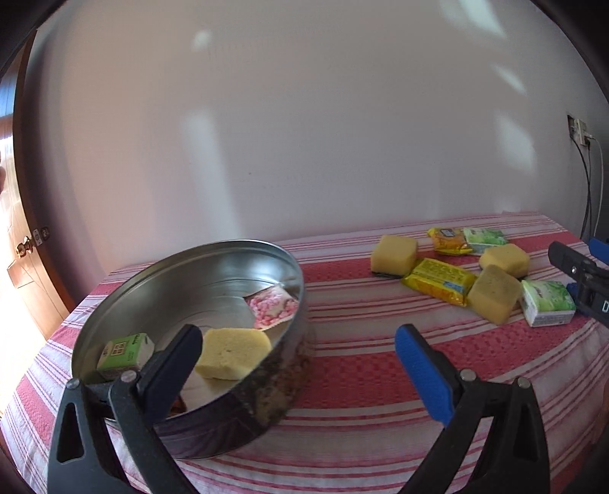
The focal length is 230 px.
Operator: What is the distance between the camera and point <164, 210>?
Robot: 427 millimeters
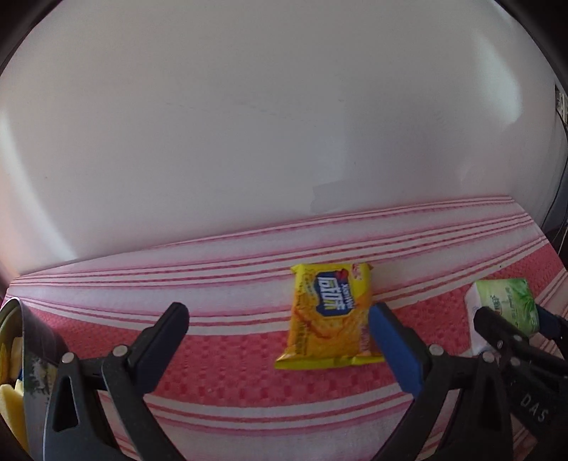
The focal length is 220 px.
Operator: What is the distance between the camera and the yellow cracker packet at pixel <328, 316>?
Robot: 122 millimeters
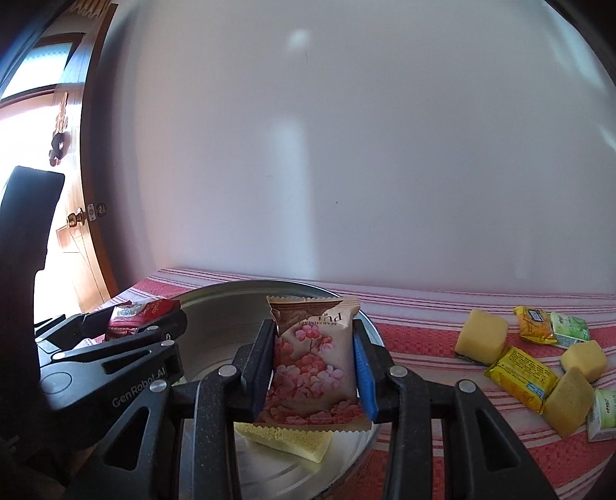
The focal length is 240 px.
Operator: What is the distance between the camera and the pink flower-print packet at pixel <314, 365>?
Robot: 99 millimeters
